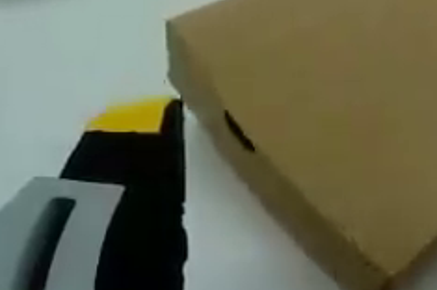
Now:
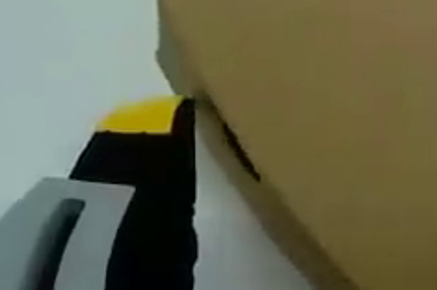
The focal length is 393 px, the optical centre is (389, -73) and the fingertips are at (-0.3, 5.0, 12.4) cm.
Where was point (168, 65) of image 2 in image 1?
[180, 85]
